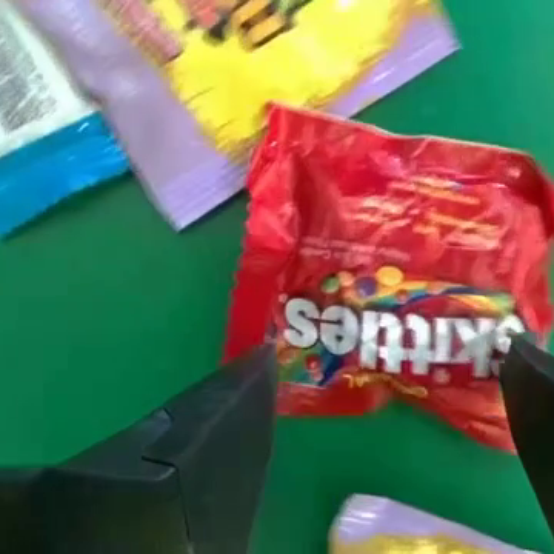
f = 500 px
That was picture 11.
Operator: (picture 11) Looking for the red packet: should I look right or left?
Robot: right
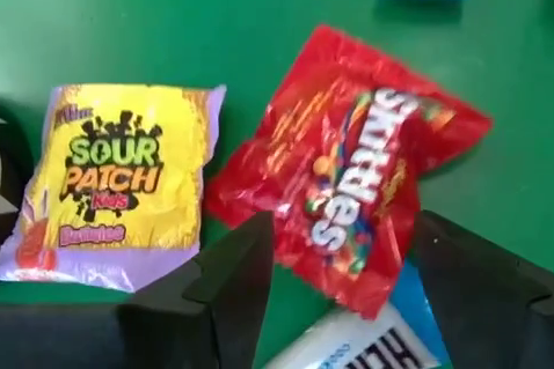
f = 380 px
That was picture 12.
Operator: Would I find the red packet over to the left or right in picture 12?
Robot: right
